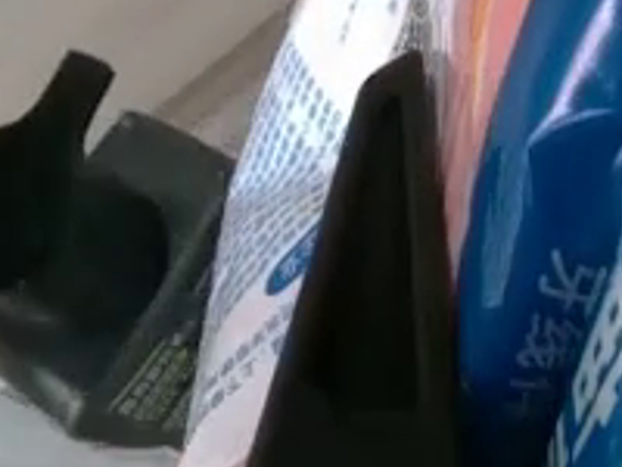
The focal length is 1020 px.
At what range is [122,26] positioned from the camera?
0.992 feet

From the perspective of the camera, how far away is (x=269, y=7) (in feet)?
1.030

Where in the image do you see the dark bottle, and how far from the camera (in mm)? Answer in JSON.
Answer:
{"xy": [79, 250], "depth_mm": 203}

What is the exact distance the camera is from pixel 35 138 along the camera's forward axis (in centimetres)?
19.9

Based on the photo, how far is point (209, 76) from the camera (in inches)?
12.55

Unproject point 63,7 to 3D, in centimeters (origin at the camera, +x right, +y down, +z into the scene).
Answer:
(-7.0, -6.5, 29.3)

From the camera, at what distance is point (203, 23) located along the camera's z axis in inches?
12.19

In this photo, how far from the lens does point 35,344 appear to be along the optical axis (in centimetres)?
21.0

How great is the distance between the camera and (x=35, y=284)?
0.662ft

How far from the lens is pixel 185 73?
31.7cm
